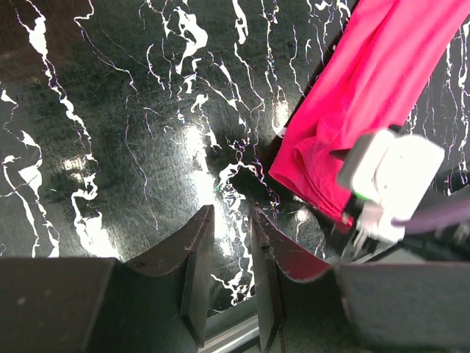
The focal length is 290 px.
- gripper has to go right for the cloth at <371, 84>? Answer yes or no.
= yes
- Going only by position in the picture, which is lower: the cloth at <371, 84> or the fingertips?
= the fingertips
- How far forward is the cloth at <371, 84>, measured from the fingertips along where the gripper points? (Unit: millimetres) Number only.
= 237
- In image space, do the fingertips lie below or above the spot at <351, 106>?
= below
